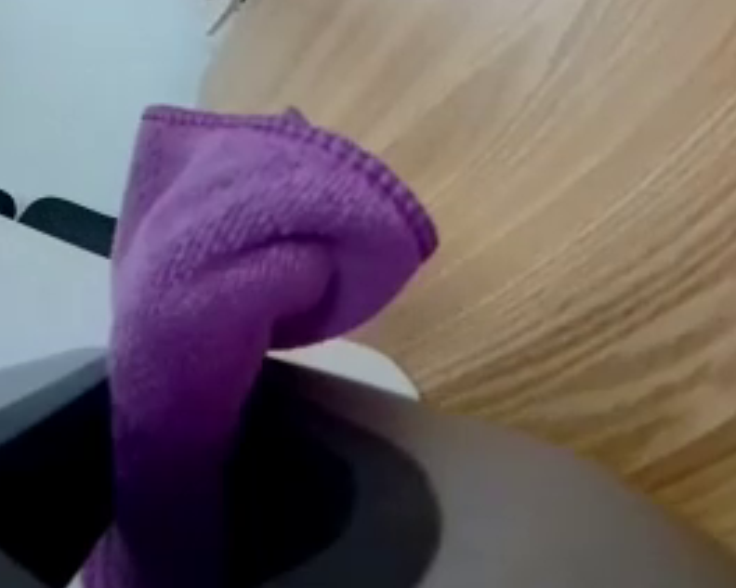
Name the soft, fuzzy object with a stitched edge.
a purple cloth
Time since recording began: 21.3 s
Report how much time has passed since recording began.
21.3 s
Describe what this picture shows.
A folded purple cloth sticks up beside dark and grey gripper parts, with a light wood-grain surface and a pale area behind it.
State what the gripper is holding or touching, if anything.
a purple cloth
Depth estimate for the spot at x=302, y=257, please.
7.9 cm
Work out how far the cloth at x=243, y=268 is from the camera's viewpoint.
7.4 cm
